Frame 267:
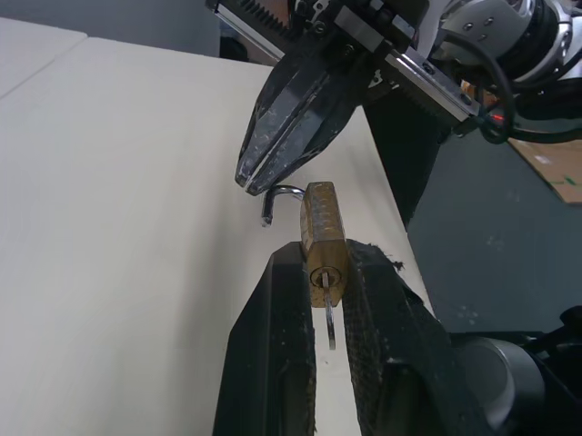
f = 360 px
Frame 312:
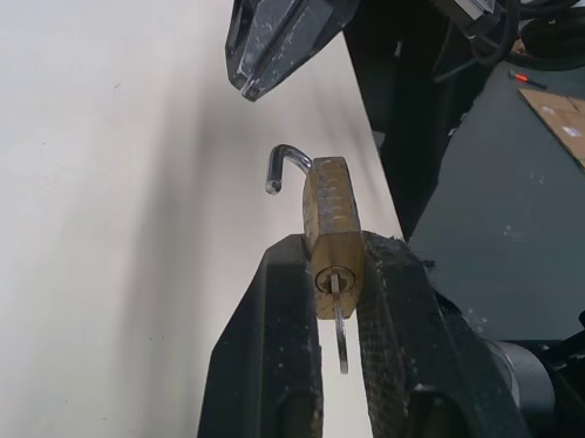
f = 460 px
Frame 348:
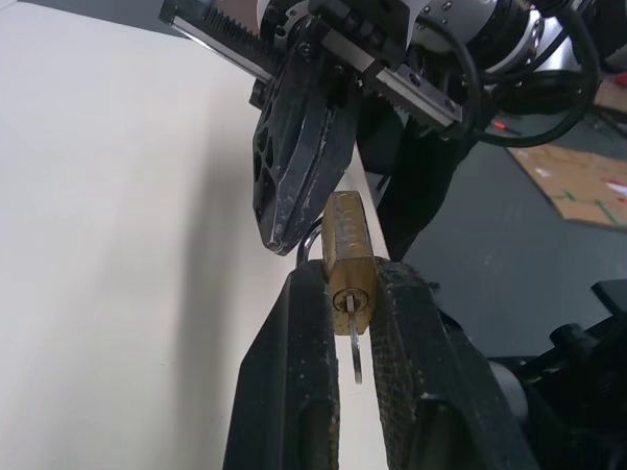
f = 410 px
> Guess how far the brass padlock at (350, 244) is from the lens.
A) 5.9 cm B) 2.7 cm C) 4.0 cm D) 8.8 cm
D
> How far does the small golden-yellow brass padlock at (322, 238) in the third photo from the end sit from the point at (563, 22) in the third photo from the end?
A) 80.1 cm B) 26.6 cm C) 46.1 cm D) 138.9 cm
B
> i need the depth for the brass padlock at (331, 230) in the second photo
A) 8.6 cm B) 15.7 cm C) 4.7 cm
A
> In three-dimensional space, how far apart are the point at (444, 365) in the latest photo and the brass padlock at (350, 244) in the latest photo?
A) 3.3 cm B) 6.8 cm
A
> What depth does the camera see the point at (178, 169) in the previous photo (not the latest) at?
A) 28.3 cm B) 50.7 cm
A
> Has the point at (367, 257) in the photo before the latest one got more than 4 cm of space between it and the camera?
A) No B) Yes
B
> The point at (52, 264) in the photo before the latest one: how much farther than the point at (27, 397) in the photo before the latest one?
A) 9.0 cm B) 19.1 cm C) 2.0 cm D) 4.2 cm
D
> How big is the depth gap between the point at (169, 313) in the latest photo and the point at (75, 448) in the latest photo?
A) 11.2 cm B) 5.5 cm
B
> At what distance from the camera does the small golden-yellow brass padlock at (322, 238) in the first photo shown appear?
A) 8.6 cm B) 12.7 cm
A
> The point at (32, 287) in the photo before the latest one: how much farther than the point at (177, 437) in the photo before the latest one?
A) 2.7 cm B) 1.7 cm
A
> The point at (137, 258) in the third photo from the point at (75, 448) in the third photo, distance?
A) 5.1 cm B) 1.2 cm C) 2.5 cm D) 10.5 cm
D
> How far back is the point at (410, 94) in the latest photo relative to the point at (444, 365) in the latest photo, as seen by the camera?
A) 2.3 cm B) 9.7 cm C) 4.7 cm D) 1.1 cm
B
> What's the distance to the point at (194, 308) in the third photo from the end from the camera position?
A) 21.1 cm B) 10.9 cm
A
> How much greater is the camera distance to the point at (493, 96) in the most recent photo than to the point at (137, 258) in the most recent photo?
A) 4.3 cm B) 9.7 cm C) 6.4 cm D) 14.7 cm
C
